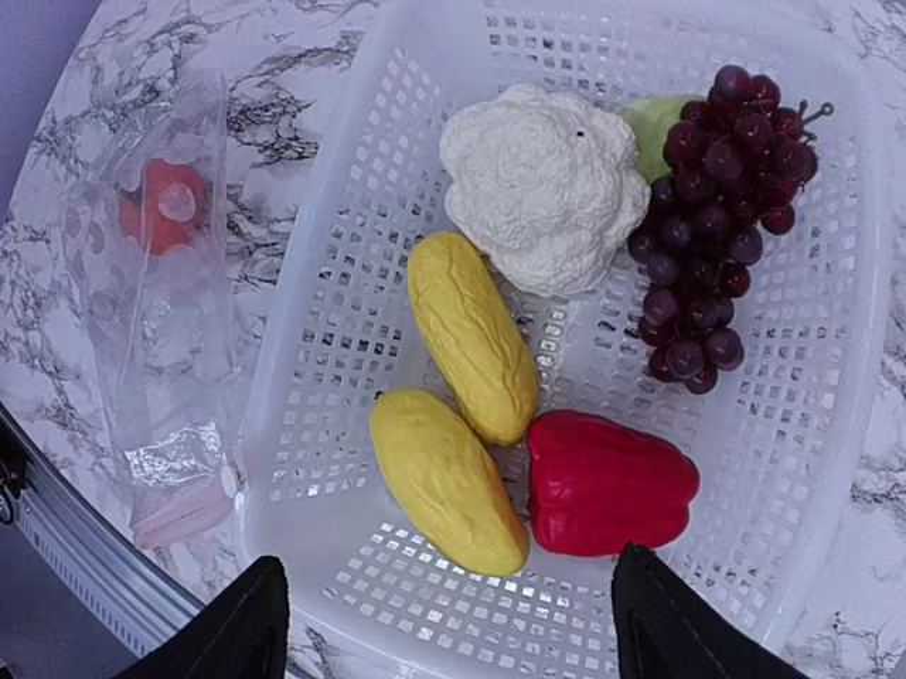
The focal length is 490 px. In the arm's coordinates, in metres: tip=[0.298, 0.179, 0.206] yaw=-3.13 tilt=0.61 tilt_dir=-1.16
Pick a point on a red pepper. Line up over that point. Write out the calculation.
Red pepper: pixel (612, 484)
Going straight down, the gripper lands at: (522, 465)
Gap right in the image ≈ 0.044 m
Gap up in the image ≈ -0.005 m
Image right, in the arm's axes = (cos(yaw), sin(yaw)) = (cos(-3.13), sin(-3.13)) = (-1.000, -0.012)
Image up, in the arm's axes = (-sin(yaw), cos(yaw)) = (0.012, -1.000)
Move = gap right × image right + gap up × image up = 0.044 × (-1.000, -0.012) + (-0.005) × (0.012, -1.000) = (-0.044, 0.004) m
Target = tip + move = (0.298, 0.179) + (-0.044, 0.004) = (0.254, 0.183) m
Length of the move = √((-0.044)² + 0.004²) = 0.044 m
Lined up before moving (within 0.02 m)? 0.044 ≥ 0.02, so no
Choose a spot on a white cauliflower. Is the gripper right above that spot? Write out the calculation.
White cauliflower: pixel (548, 191)
Going straight down, the gripper lands at: (522, 465)
Gap right in the image ≈ 0.020 m
Gap up in the image ≈ 0.132 m
Image right, in the arm's axes = (cos(yaw), sin(yaw)) = (cos(-3.13), sin(-3.13)) = (-1.000, -0.012)
Image up, in the arm's axes = (-sin(yaw), cos(yaw)) = (0.012, -1.000)
Move = gap right × image right + gap up × image up = 0.020 × (-1.000, -0.012) + 0.132 × (0.012, -1.000) = (-0.018, -0.132) m
Target = tip + move = (0.298, 0.179) + (-0.018, -0.132) = (0.280, 0.047) m
Length of the move = √((-0.018)² + (-0.132)²) = 0.133 m
Lined up (within 0.02 m)? 0.133 ≥ 0.02, so no
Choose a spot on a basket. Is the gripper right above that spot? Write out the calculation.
Basket: pixel (772, 439)
Going straight down, the gripper lands at: (522, 465)
Gap right in the image ≈ 0.133 m
Gap up in the image ≈ 0.009 m
Image right, in the arm's axes = (cos(yaw), sin(yaw)) = (cos(-3.13), sin(-3.13)) = (-1.000, -0.012)
Image up, in the arm's axes = (-sin(yaw), cos(yaw)) = (0.012, -1.000)
Move = gap right × image right + gap up × image up = 0.133 × (-1.000, -0.012) + 0.009 × (0.012, -1.000) = (-0.133, -0.011) m
Target = tip + move = (0.298, 0.179) + (-0.133, -0.011) = (0.165, 0.168) m
Length of the move = √((-0.133)² + (-0.011)²) = 0.133 m
Lined up (within 0.02 m)? 0.133 ≥ 0.02, so no
